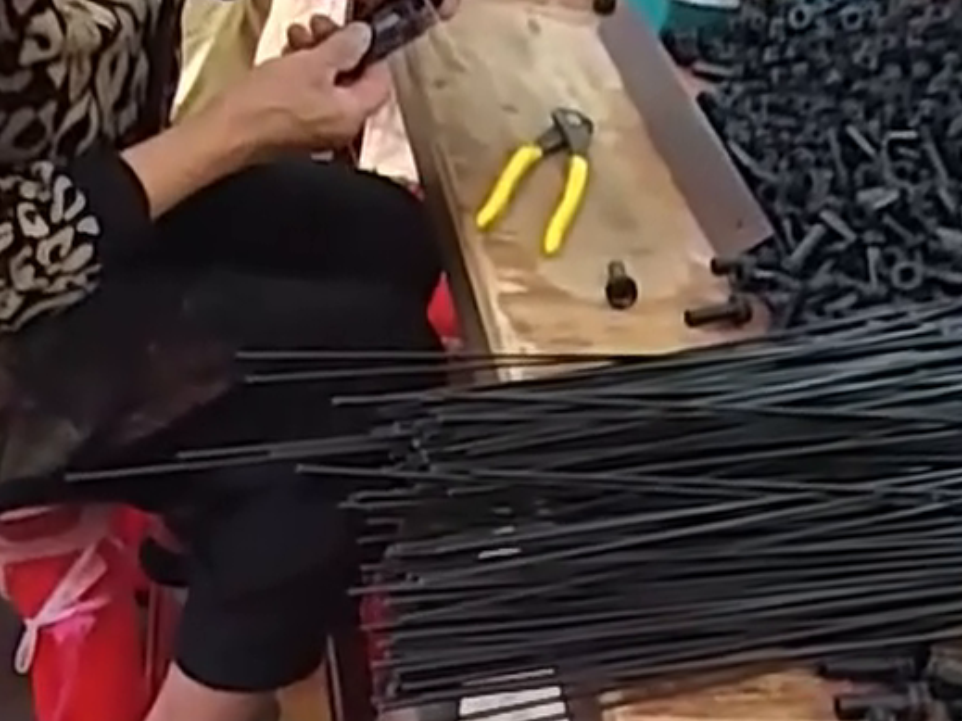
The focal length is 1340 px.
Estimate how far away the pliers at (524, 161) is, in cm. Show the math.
Opposite edges: (587, 116), (478, 229)
True size across the view ~ 9.9 cm
Size in the image = sqrt((587 - 478)**2 + (229 - 116)**2) = 157 px
Depth = focal length * true size / size in the image = 1340 * 9.9 / 157 = 84.5 cm
